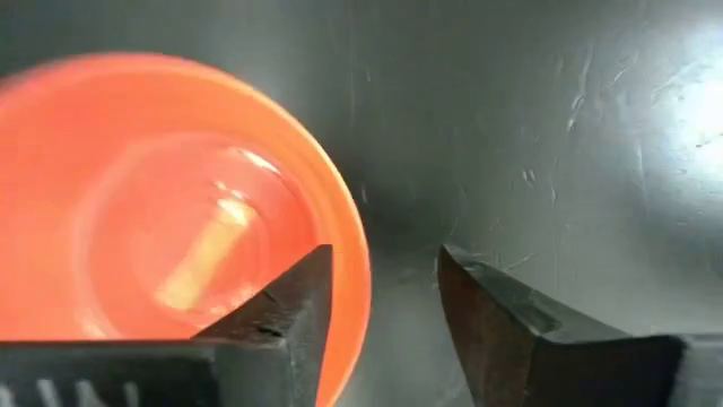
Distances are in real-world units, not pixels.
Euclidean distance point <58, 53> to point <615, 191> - 23.2 cm.
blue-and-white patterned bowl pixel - Not found.
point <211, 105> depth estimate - 12.5 cm.
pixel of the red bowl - <171, 204>
